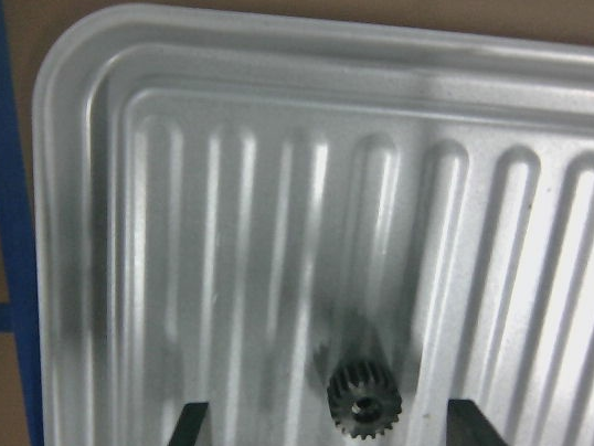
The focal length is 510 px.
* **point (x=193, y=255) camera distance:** 0.152 metres.
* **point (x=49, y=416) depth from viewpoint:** 0.161 metres.
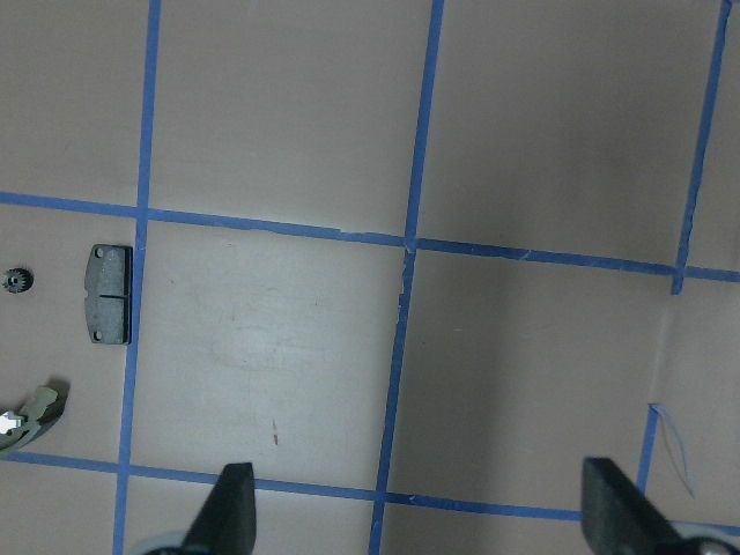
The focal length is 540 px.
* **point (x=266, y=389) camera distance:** 0.494 metres.
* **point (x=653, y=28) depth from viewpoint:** 0.458 metres.
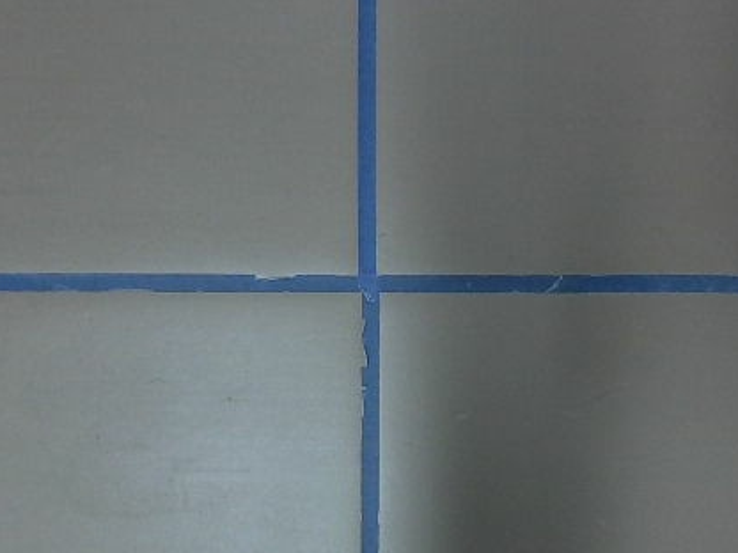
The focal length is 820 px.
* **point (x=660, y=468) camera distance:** 0.445 metres.
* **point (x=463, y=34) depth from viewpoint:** 0.460 metres.
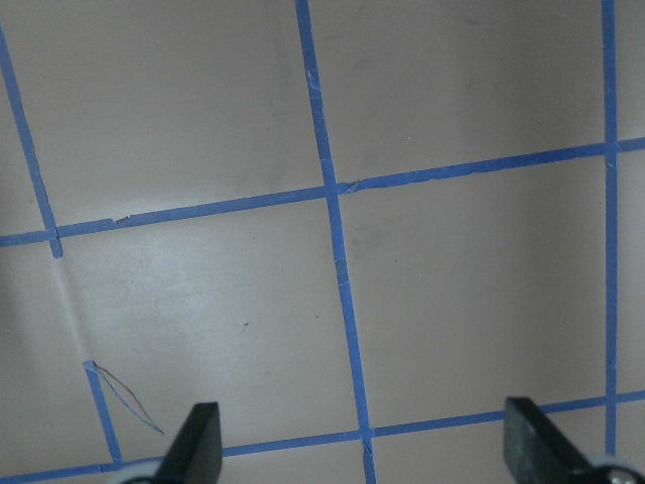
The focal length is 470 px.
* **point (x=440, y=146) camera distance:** 0.394 metres.
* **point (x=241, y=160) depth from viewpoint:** 0.396 metres.
